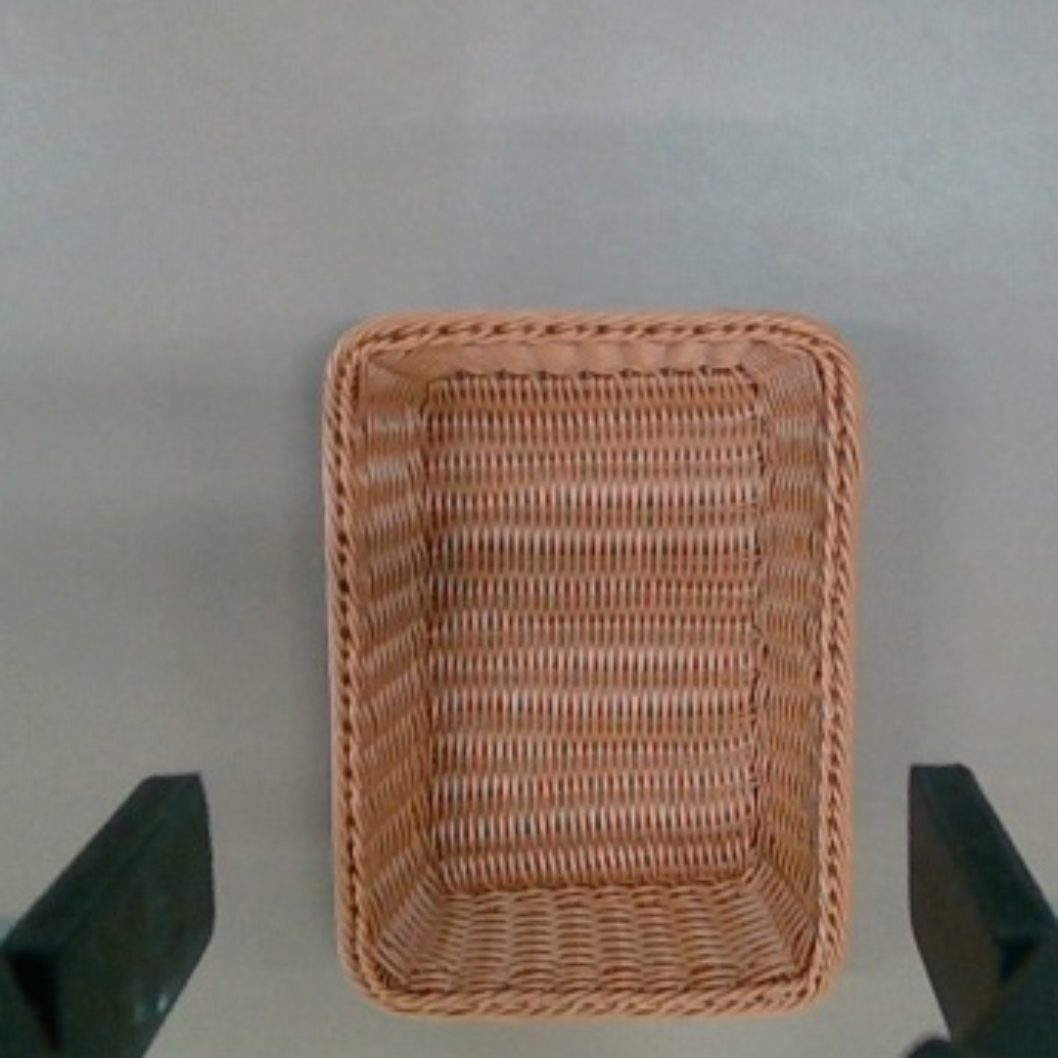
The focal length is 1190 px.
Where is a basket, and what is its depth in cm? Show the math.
Position in the image: (593, 513)
Edges: (591, 314), (591, 1013)
Apparent size = 1013 - 314 = 699 px
Real size ≈ 33.2 cm
Distance = focal length * real size / apparent size = 1190 * 33.2 / 699 = 56.5 cm
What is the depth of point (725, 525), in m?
0.60
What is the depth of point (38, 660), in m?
0.61
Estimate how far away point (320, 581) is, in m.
0.60
